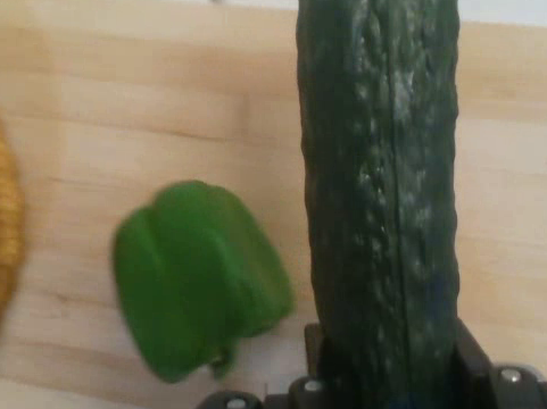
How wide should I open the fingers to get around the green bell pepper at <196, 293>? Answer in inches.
~3.0 in.
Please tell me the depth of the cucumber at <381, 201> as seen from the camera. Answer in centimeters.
~14.5 cm.
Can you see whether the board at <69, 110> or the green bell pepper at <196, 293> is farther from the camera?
The board.
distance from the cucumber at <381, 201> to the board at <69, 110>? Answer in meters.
~0.256 m.
